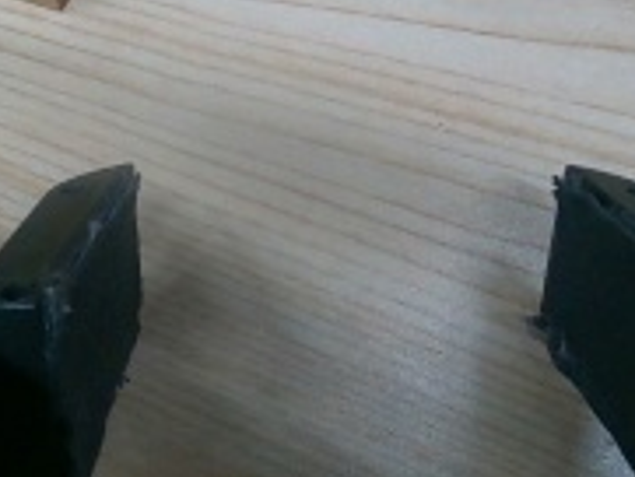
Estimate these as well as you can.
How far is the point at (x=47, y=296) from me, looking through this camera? 6.4 centimetres
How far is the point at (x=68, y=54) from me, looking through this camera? 12.8 centimetres
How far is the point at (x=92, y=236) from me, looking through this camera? 7.5 centimetres
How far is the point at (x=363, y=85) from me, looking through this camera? 12.8 centimetres
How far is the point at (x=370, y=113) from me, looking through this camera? 12.5 centimetres
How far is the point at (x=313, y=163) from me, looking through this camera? 12.1 centimetres
